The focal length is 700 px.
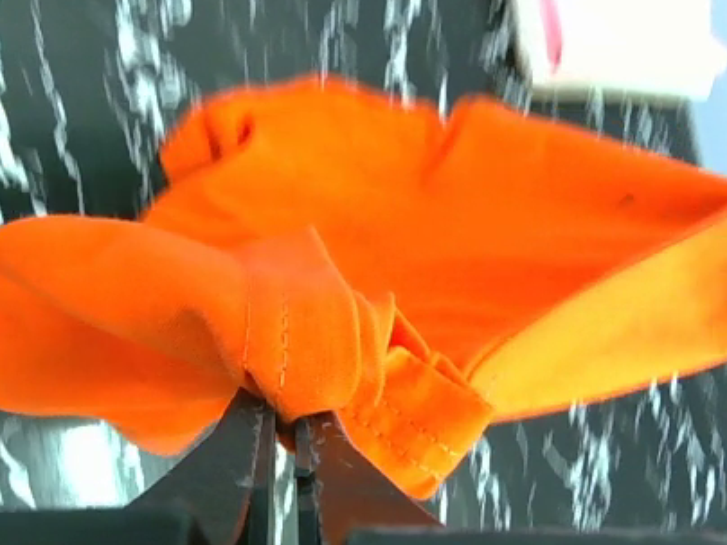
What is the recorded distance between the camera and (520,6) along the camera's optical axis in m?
0.649

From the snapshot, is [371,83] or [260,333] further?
[371,83]

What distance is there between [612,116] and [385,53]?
273mm

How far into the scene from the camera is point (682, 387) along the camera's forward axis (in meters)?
0.724

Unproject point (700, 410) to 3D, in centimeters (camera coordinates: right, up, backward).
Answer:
(34.0, -14.1, -73.4)

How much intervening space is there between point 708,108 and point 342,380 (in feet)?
2.708

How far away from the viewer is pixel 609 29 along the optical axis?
66.1cm

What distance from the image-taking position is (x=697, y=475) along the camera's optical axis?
0.718m

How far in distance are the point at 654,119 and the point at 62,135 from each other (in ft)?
1.974

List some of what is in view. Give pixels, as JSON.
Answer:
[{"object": "orange shirt", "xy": [439, 261]}]

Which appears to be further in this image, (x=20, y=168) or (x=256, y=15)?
(x=256, y=15)

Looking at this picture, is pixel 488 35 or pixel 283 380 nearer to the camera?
pixel 283 380

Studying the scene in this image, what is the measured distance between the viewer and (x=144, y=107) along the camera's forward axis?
462 millimetres

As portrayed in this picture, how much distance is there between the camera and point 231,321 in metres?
0.127

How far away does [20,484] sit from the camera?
1.258 feet

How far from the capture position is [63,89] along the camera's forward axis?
1.425 ft

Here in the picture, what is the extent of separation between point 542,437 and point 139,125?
0.415m

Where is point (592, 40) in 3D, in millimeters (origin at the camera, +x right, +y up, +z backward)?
(203, 206, -653)
